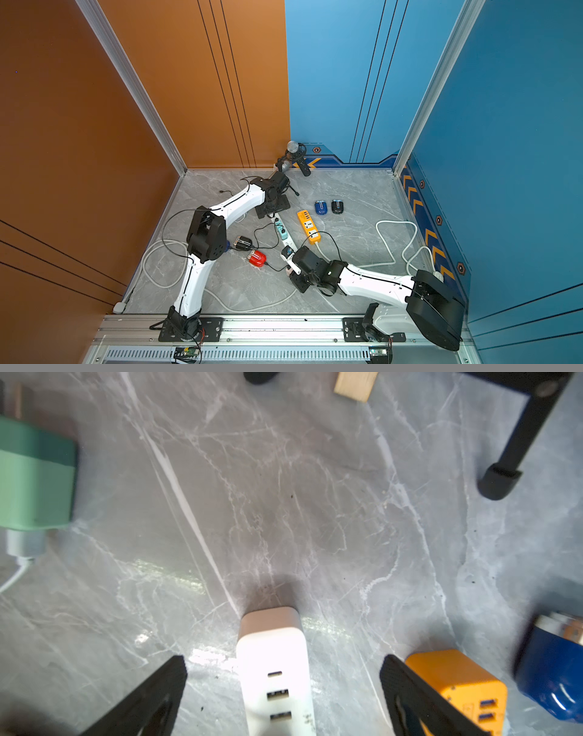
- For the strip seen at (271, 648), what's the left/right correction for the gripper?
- left 0.3 inches
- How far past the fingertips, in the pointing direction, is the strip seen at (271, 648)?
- roughly 0.6 inches
